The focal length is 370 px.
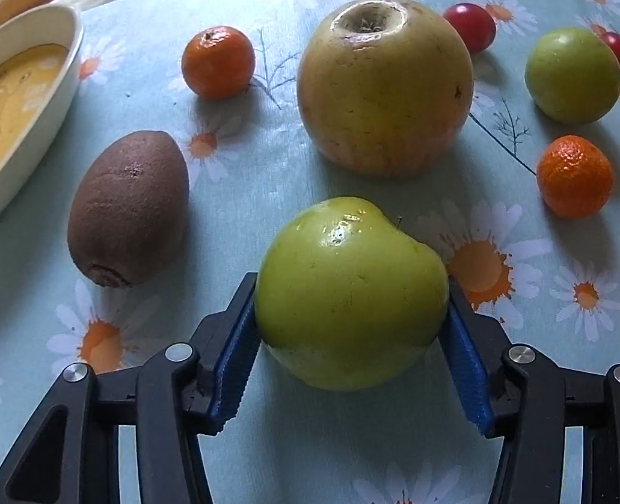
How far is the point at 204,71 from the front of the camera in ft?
0.499

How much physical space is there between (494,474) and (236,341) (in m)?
0.102

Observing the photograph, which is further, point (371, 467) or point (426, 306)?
point (371, 467)

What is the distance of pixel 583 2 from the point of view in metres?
0.202

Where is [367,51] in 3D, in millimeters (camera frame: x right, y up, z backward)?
(17, 62, -103)

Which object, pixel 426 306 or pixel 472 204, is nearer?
pixel 426 306

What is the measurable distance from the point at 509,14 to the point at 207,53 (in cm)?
20.7

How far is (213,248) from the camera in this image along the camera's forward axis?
0.144 meters

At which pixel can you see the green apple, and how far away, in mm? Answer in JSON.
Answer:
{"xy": [347, 289], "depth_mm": 84}

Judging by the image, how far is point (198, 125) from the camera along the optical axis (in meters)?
0.167

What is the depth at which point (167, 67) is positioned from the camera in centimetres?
18.6

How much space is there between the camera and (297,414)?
0.120m

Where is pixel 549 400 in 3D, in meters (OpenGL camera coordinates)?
(0.047, -0.033, -0.060)

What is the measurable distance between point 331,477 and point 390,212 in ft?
0.341

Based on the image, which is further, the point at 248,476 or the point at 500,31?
the point at 500,31

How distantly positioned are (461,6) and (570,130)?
9.2 cm

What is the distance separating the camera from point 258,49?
0.185 metres

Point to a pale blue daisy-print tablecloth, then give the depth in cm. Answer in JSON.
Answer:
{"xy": [293, 450], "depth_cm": 11.6}

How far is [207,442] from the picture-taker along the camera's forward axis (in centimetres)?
11.8
